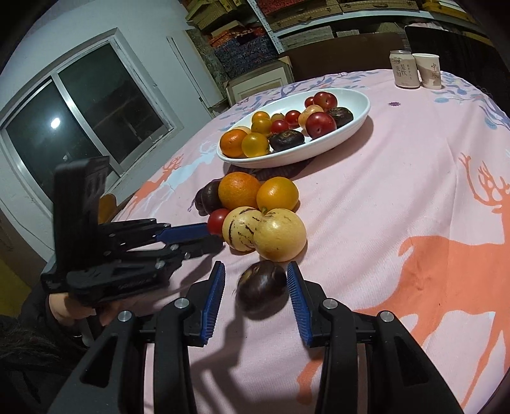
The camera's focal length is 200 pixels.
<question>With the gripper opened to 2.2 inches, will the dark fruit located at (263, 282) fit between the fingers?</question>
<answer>Yes.</answer>
